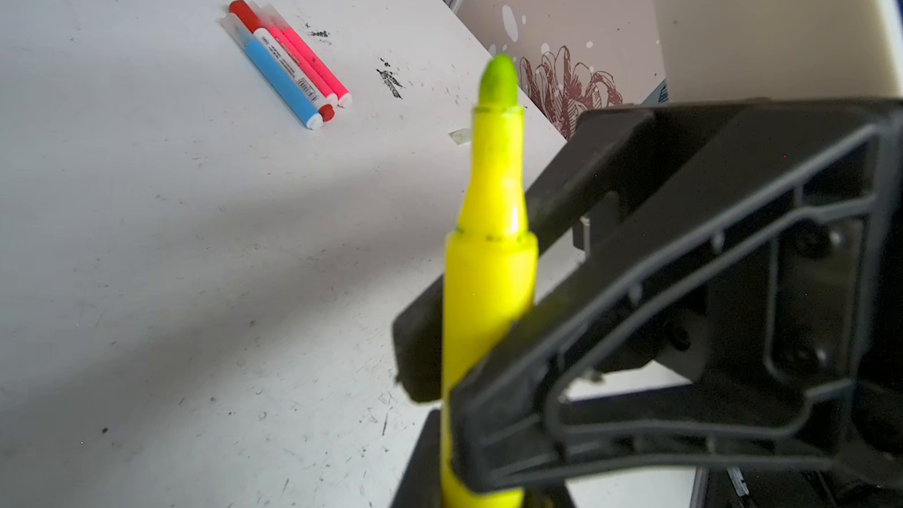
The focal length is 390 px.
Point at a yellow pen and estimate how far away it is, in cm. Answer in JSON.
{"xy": [489, 245], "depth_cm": 5.8}
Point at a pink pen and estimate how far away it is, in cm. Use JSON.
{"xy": [274, 14], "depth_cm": 40.0}
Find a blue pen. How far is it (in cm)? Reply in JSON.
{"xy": [270, 69], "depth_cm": 35.1}
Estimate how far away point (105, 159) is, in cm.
23.8
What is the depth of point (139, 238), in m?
0.222
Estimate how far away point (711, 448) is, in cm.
6.9
